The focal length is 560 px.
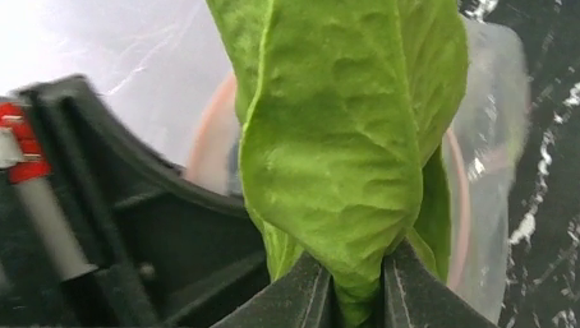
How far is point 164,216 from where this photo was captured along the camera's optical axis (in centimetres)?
17.6

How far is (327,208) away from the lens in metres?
0.10

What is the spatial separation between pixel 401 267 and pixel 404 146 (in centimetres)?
2.7

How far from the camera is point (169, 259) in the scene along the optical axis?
17.9 cm

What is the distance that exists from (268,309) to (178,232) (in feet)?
0.30

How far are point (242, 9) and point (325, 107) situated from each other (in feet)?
0.10

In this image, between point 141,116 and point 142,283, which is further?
point 141,116

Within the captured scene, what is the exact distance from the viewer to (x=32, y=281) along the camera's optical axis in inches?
5.86

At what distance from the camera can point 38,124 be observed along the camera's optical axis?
150mm

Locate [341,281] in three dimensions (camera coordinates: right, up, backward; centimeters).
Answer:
(1.0, -2.3, -10.7)

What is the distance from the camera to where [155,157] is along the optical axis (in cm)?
17.4

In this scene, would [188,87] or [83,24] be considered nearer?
[83,24]

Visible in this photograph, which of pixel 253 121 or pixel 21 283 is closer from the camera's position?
pixel 253 121

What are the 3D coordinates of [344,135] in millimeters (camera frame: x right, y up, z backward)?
(9, 5, -94)

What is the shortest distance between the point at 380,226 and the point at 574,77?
1.336 feet

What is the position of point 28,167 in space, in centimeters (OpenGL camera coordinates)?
(-6.4, -0.1, -14.7)

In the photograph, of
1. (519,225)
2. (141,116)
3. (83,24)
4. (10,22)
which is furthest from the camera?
(141,116)

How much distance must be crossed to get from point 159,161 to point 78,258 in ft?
0.12

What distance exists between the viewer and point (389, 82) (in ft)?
0.29

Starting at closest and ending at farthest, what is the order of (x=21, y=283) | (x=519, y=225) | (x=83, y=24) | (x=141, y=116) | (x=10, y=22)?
(x=21, y=283)
(x=519, y=225)
(x=10, y=22)
(x=83, y=24)
(x=141, y=116)

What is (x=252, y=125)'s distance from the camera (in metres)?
0.09

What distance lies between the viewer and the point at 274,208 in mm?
102

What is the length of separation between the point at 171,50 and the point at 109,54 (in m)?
0.07
